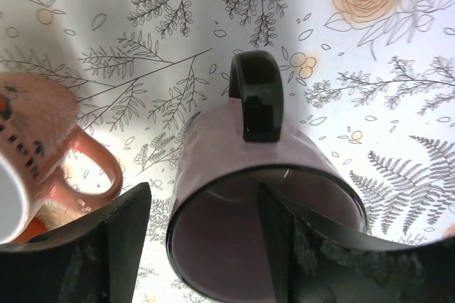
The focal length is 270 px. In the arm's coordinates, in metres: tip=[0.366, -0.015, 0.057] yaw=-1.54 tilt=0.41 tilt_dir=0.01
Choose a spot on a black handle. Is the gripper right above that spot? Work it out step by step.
Black handle: at (254, 88)
Spot straight below the gripper: (203, 148)
Offset right in the image ≈ 0.020 m
Offset up in the image ≈ 0.059 m
Image right, in the arm's axes = (cos(yaw), sin(yaw)) = (cos(-1.54), sin(-1.54)) = (0.031, -1.000)
Image up, in the arm's axes = (-sin(yaw), cos(yaw)) = (1.000, 0.031)
Move = offset right × image right + offset up × image up = 0.020 × (0.031, -1.000) + 0.059 × (1.000, 0.031) = (0.060, -0.018) m
Target = tip + move = (0.366, -0.015) + (0.060, -0.018) = (0.426, -0.033) m
Length of the move = √(0.060² + (-0.018)²) = 0.063 m
Lined up (within 0.02 m)? 0.063 ≥ 0.02, so no
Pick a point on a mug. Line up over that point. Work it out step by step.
Mug: at (7, 132)
Spot straight below the gripper: (203, 148)
Offset right in the image ≈ -0.072 m
Offset up in the image ≈ 0.046 m
Image right, in the arm's axes = (cos(yaw), sin(yaw)) = (cos(-1.54), sin(-1.54)) = (0.031, -1.000)
Image up, in the arm's axes = (-sin(yaw), cos(yaw)) = (1.000, 0.031)
Move = offset right × image right + offset up × image up = -0.072 × (0.031, -1.000) + 0.046 × (1.000, 0.031) = (0.044, 0.073) m
Target = tip + move = (0.366, -0.015) + (0.044, 0.073) = (0.410, 0.058) m
Length of the move = √(0.044² + 0.073²) = 0.085 m
Lined up already (within 0.02 m)? 0.085 ≥ 0.02, so no
